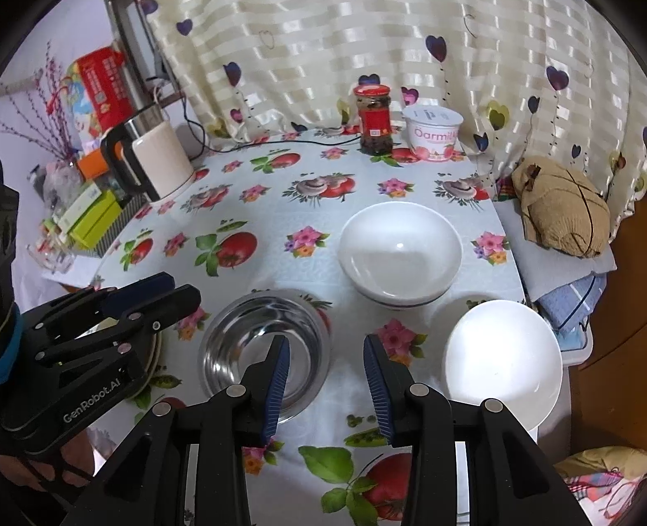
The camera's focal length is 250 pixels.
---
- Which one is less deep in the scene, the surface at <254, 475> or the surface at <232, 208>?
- the surface at <254, 475>
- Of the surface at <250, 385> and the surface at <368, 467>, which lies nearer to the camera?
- the surface at <250, 385>
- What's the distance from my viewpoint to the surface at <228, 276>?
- approximately 12.6 inches
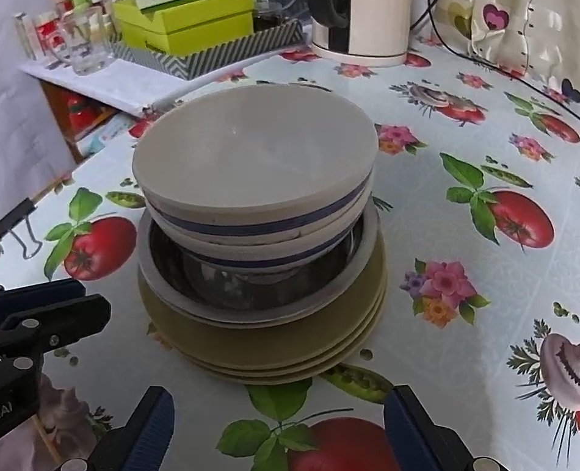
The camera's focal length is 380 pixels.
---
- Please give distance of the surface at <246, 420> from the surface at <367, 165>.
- approximately 5.6 inches
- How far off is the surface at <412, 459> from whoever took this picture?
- approximately 3.3 inches
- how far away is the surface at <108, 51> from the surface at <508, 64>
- approximately 27.4 inches
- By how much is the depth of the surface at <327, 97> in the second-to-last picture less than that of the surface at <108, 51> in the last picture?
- 3.2 inches
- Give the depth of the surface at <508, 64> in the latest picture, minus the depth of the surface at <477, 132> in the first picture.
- 4.6 inches
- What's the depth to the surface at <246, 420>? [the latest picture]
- approximately 7.1 inches
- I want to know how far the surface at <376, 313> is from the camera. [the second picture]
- approximately 8.0 inches
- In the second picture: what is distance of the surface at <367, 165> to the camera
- approximately 5.6 inches
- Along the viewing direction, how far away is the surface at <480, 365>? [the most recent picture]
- approximately 7.7 inches
